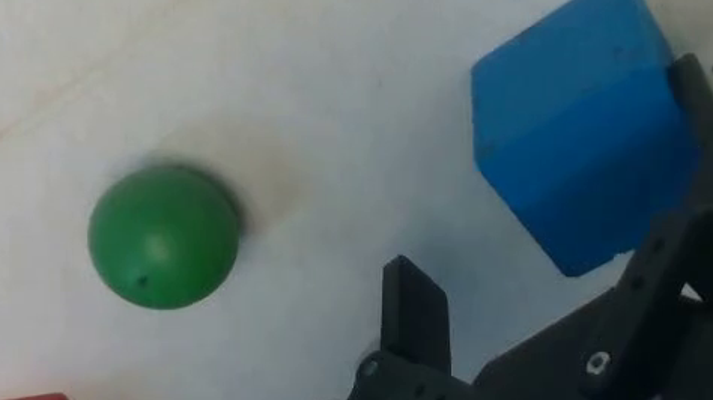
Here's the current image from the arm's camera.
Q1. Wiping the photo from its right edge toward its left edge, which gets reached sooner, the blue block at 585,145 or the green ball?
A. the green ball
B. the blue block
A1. B.

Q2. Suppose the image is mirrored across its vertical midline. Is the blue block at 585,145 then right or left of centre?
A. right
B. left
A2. B.

